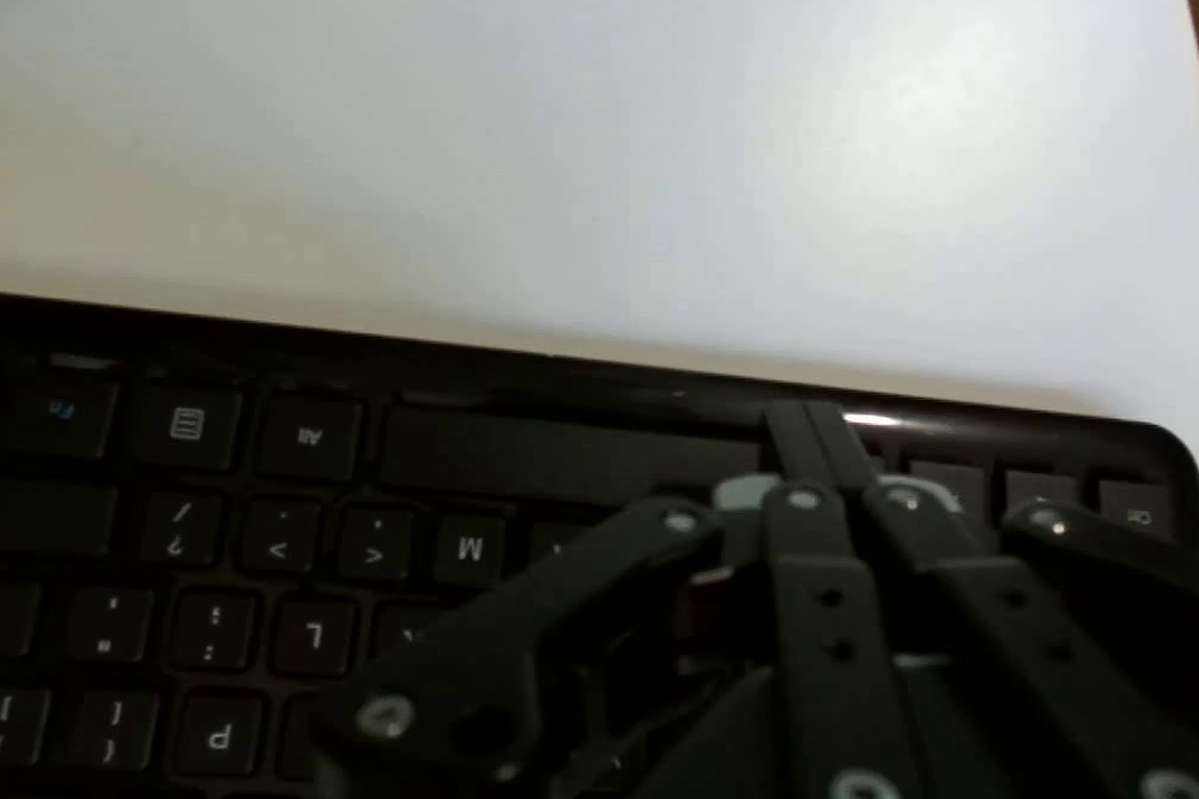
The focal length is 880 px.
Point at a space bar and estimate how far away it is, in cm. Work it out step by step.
Position in the image: (570, 458)
Endpoints: (565, 501), (573, 423)
Size in pixels = sqrt((573 - 565)^2 + (501 - 423)^2) = 78 px
Physical size ≈ 1.7 cm
Distance from the camera = focal length * physical size / size in pixels = 880 * 1.7 / 78 = 19.2 cm
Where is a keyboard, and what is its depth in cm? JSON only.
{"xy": [462, 373], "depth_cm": 19.1}
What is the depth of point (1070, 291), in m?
0.231
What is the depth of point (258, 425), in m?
0.182
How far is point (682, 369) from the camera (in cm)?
20.8
